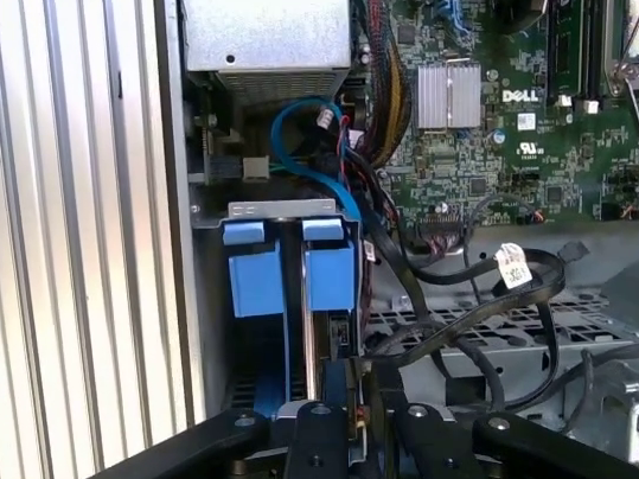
[INFO] the disk near (323, 300) ↔ the surface at (203, 110) distance: 0.10 m
[INFO] the surface at (126, 109) ↔ the surface at (374, 281) distance: 0.22 m
[INFO] the surface at (384, 189) ↔ the surface at (555, 34) distance: 0.16 m
[INFO] the surface at (166, 56) ↔ the surface at (605, 103) distance: 0.31 m
